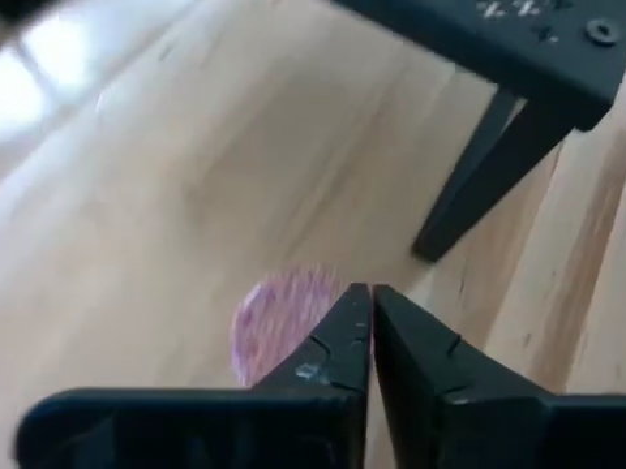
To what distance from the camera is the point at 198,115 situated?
0.261m

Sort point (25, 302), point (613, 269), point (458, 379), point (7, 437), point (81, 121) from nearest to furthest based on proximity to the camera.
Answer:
1. point (458, 379)
2. point (7, 437)
3. point (25, 302)
4. point (613, 269)
5. point (81, 121)

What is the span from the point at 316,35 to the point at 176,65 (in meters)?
0.097

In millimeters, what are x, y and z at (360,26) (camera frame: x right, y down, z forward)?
(35, -149, 302)

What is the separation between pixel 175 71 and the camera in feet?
0.900

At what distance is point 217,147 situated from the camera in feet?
0.824

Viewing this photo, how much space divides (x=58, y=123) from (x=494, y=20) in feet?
0.795

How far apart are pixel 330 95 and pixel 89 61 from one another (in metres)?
0.154

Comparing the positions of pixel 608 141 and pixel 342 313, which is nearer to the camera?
pixel 342 313

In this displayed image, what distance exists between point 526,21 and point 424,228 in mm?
133

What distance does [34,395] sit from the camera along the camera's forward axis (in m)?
0.191

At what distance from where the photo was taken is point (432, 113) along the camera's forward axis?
27.2cm

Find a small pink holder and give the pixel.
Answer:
(282,321)

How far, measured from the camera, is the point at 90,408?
0.116ft

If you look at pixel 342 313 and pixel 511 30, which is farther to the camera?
pixel 511 30

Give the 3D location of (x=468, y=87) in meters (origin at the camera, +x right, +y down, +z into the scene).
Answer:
(0.106, -0.100, 0.283)

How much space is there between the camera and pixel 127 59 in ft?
0.906

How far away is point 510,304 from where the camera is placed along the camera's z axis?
0.721 feet
